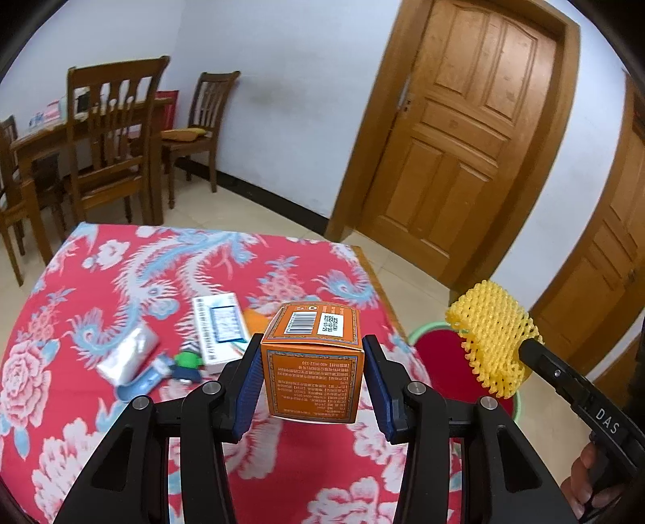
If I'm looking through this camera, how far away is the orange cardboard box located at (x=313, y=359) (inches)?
Roughly 4.0 in.
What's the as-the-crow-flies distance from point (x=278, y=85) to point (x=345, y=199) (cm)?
Best guess: 85.2 cm.
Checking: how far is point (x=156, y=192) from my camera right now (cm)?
The camera is 110.8 cm from point (x=156, y=192).
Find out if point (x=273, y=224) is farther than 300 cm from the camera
no
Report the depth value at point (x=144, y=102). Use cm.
Close to 61.8 cm.
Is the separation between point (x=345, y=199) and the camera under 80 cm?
no
